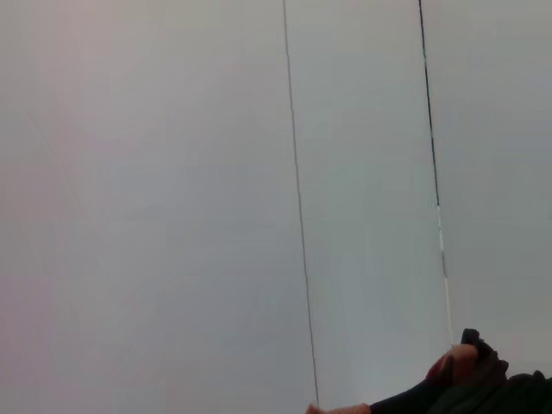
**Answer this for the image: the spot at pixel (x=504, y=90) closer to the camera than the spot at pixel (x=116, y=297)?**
nope

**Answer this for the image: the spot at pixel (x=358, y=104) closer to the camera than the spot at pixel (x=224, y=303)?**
nope

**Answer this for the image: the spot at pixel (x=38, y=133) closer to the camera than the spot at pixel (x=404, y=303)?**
yep

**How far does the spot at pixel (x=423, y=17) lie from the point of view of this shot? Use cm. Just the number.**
97.8

